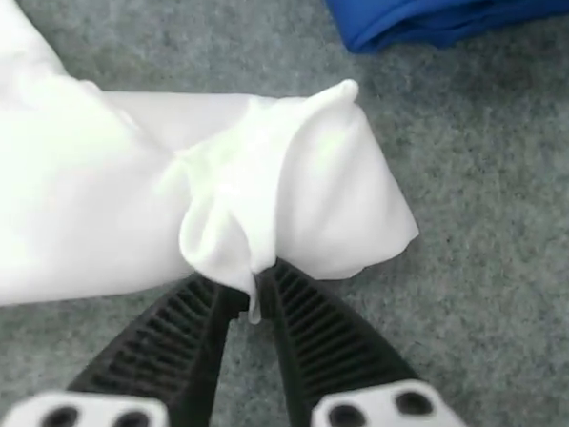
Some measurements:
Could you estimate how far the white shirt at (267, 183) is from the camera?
12.1 centimetres
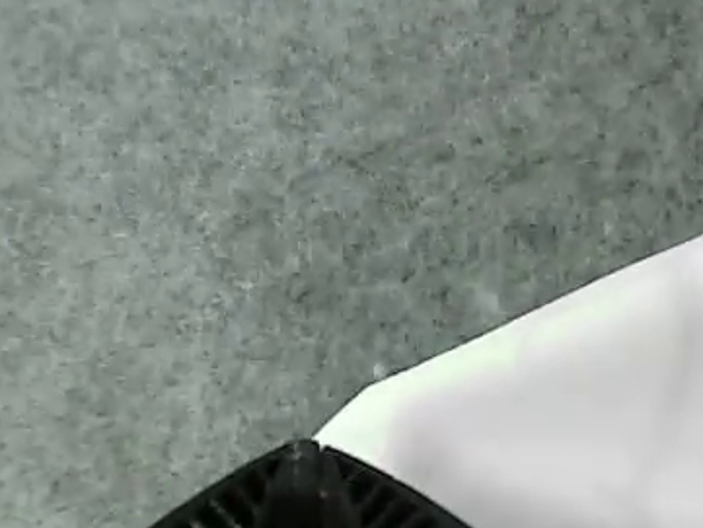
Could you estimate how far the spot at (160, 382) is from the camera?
16.2 centimetres
